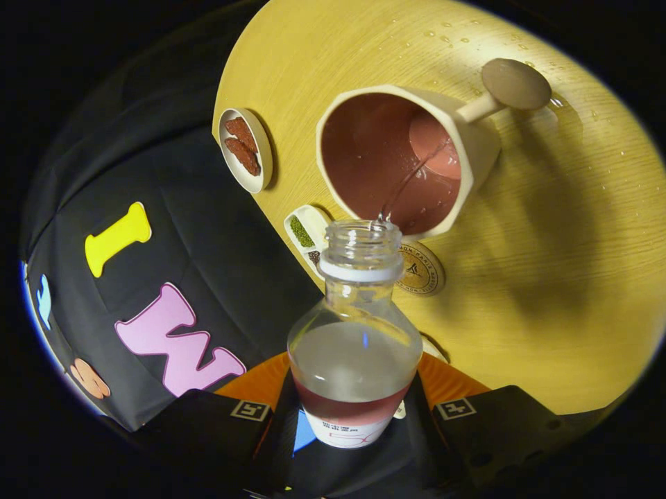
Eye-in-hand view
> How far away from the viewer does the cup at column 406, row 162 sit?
14.8 cm
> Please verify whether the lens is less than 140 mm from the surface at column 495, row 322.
no
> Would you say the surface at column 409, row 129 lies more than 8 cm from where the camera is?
yes
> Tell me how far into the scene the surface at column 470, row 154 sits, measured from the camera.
6.7 cm
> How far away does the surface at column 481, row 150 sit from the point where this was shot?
7.9 cm
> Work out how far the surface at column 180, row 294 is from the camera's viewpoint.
54.1 cm
